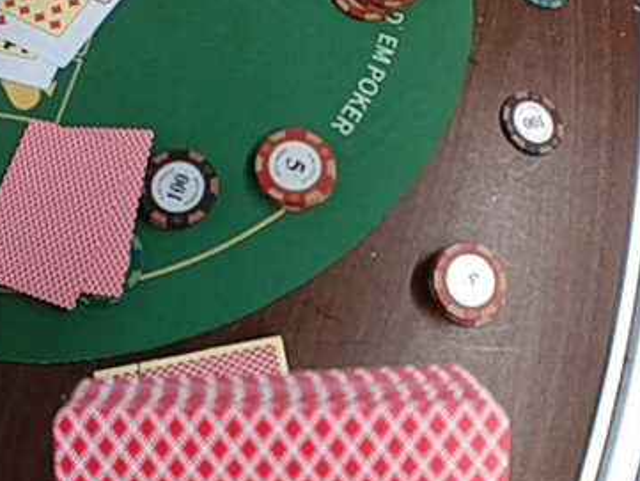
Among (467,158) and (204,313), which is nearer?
(204,313)

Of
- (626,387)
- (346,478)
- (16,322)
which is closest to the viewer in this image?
(346,478)

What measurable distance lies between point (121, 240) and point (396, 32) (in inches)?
7.69

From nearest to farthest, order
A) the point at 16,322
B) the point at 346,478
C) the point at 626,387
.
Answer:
the point at 346,478 < the point at 16,322 < the point at 626,387

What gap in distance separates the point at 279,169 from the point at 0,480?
8.53 inches

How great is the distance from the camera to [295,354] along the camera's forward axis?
0.961 ft

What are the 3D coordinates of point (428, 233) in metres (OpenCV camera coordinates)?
(0.058, -0.004, 0.315)

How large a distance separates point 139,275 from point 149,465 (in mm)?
228

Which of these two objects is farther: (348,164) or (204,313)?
(348,164)

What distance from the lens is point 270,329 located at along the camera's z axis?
29.4 cm

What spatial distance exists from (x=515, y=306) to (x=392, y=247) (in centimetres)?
7.5

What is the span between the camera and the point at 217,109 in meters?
0.314

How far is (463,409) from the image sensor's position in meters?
0.076

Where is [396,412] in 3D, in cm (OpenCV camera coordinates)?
(1.0, 2.2, 7.5)

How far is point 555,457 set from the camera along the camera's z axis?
0.977ft

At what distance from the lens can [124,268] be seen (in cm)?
28.0

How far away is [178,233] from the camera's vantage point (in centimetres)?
29.6

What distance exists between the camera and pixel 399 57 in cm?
33.4

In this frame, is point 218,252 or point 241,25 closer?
point 218,252

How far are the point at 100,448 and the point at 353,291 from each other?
237 millimetres

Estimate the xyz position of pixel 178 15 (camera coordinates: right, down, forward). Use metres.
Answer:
(-0.079, -0.132, 0.324)

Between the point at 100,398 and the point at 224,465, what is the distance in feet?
0.066

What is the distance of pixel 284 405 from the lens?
76 mm
